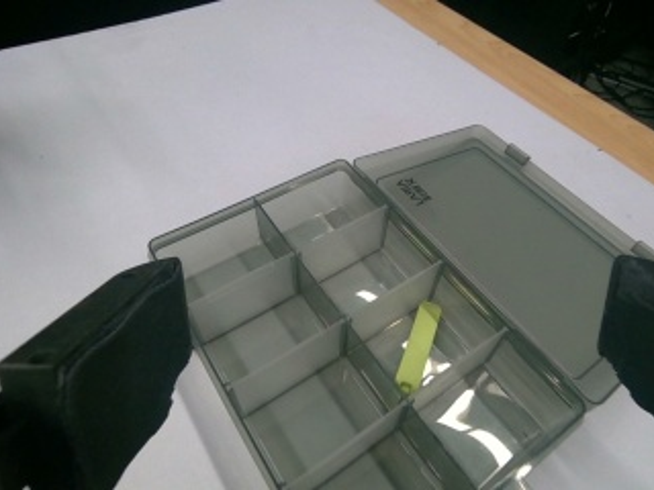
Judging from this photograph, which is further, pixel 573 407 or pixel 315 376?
pixel 315 376

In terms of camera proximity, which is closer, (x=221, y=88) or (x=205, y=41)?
(x=221, y=88)

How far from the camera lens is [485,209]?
0.306 meters

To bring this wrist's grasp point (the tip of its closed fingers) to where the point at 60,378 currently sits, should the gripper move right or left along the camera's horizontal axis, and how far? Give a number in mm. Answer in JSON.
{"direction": "left", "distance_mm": 49}

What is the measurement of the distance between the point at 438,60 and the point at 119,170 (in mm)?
316

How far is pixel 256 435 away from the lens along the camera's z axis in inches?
8.71

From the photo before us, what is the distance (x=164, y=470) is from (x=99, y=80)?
1.148ft

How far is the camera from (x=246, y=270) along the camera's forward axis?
28.4 centimetres

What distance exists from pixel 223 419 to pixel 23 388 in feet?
0.607

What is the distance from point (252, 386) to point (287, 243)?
0.257ft

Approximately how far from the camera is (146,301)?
0.246 feet

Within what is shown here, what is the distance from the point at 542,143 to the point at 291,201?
22.7 centimetres

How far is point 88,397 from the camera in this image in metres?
0.062

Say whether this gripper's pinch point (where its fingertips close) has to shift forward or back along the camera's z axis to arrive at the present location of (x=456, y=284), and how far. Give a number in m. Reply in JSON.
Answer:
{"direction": "forward", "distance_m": 0.125}

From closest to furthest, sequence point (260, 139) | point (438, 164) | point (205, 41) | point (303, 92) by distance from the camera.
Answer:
point (438, 164) < point (260, 139) < point (303, 92) < point (205, 41)

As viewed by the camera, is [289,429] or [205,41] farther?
[205,41]

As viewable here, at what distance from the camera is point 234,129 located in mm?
373

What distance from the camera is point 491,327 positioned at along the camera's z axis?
22.4 centimetres

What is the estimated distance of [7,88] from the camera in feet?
1.328

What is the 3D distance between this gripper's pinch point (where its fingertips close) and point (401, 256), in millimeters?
174

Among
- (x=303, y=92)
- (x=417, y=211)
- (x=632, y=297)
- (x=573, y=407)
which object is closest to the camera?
(x=632, y=297)

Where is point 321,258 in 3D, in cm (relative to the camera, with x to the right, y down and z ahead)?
(-0.2, 0.8, 25.9)

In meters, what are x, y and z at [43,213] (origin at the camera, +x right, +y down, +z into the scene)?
(-0.194, -0.022, 0.316)

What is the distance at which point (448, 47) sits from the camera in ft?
1.620

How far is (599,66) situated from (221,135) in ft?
6.234

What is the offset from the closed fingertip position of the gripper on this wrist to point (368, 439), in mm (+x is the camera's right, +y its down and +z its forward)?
(3, 82, 88)

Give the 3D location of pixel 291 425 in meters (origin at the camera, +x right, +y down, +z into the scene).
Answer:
(-0.018, 0.091, 0.225)
